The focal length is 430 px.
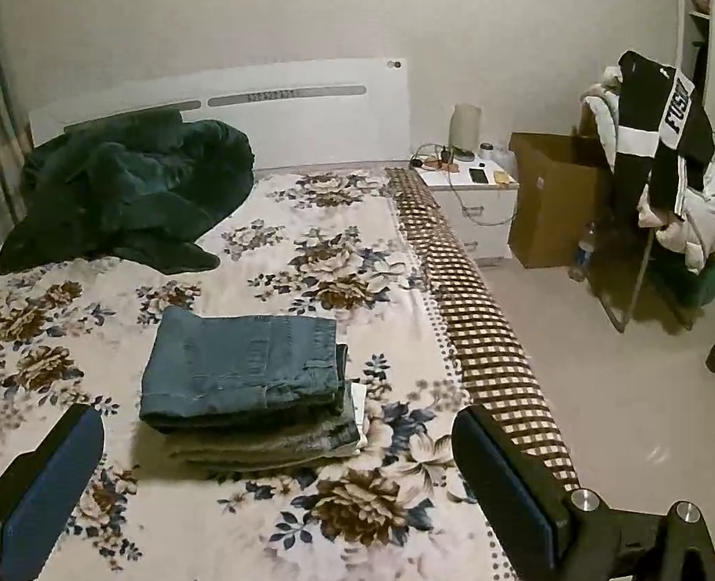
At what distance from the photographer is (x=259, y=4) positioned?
58.47 inches

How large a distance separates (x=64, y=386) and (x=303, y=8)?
5.488ft

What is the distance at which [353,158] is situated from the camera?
1.872m

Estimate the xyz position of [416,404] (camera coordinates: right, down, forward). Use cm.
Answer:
(12.2, 22.2, 82.3)

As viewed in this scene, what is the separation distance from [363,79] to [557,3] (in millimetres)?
1122

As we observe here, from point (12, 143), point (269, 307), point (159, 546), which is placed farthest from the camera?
point (12, 143)

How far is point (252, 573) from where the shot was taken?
0.549 meters

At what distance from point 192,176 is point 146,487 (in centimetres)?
114.5

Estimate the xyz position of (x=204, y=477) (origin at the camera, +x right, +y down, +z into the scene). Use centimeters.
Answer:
(-26.1, 33.8, 67.6)

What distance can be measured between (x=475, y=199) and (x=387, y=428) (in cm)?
129.9

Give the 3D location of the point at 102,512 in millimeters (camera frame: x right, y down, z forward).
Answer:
(-432, 403, 584)

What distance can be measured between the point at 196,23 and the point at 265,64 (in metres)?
0.365

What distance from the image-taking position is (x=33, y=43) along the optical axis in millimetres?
1323

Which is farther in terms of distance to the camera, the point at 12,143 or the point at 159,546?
the point at 12,143

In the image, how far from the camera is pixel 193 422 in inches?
22.96

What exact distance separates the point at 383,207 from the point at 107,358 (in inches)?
40.87

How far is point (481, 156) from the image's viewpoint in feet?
6.530

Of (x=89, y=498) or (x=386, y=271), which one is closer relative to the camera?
(x=89, y=498)

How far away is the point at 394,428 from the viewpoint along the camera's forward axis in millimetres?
781

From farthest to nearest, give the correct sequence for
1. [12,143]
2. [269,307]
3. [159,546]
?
[12,143] → [269,307] → [159,546]

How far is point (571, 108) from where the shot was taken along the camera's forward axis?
1955mm

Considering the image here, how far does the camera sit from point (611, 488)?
1.133 meters

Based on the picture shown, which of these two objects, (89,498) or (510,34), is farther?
(510,34)
